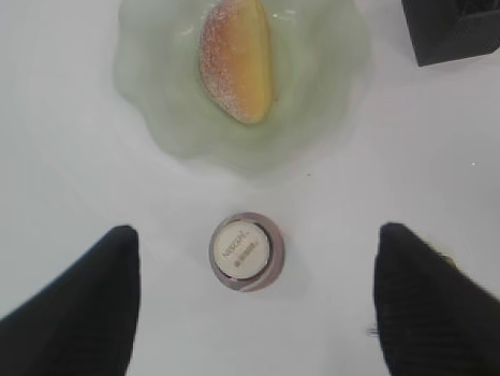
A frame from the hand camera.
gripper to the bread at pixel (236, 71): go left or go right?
Left
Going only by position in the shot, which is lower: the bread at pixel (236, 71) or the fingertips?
The fingertips
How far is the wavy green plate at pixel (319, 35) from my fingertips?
~39.0 centimeters
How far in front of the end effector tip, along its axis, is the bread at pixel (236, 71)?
~32.2 centimeters
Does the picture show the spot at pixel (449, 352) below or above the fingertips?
Below
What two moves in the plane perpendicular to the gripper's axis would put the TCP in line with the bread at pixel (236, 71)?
Left: 1.4 centimeters, down: 4.4 centimeters
